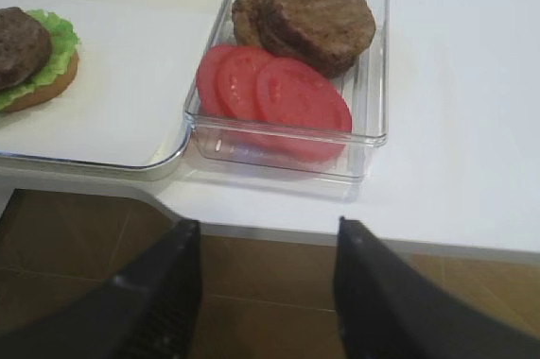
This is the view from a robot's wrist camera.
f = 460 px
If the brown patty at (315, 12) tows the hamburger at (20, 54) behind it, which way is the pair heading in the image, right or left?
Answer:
right
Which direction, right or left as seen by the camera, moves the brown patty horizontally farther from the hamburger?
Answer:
right
